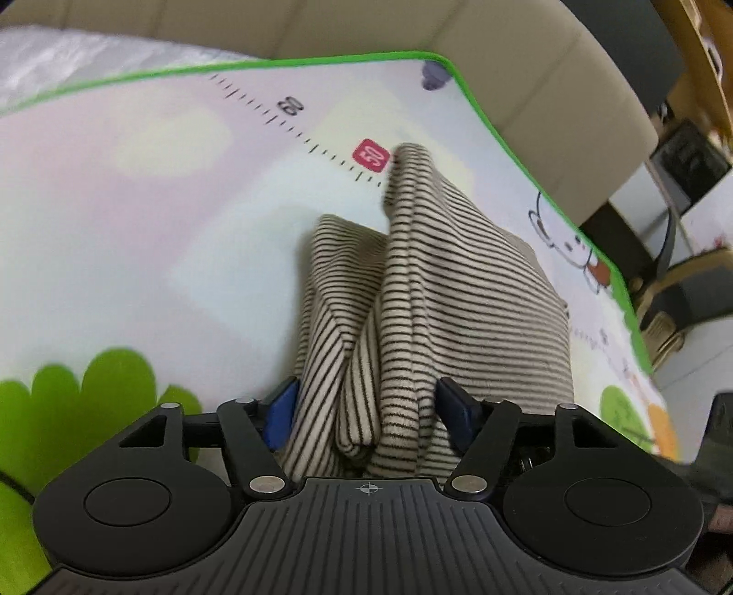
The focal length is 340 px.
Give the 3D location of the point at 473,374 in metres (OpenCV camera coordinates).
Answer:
(0.048, 0.031, 0.147)

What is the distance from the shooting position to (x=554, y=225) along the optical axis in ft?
1.698

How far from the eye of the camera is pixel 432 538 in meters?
0.047

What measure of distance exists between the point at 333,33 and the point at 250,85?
0.171 meters

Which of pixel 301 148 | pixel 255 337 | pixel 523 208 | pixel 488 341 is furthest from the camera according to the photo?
pixel 523 208

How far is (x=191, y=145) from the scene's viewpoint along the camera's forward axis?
8.20 inches

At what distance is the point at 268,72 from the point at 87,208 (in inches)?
9.86

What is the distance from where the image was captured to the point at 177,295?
0.159 m

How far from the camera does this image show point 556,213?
21.08 inches

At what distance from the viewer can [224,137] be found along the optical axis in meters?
0.231

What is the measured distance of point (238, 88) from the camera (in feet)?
0.875

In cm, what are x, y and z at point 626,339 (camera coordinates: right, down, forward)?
(48.2, 6.3, 50.2)

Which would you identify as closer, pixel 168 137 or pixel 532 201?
pixel 168 137

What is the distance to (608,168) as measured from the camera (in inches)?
20.85

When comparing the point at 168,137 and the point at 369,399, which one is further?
the point at 168,137

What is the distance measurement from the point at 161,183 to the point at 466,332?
0.199 m

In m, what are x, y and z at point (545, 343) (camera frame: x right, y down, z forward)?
(0.091, 0.019, 0.158)

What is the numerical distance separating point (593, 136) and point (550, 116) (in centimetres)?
11.4

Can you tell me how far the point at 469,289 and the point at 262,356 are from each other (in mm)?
107

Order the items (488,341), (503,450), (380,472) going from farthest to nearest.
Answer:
(488,341) → (380,472) → (503,450)

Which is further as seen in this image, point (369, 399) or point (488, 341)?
point (488, 341)

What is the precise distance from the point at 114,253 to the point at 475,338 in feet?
0.620

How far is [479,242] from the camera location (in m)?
0.156
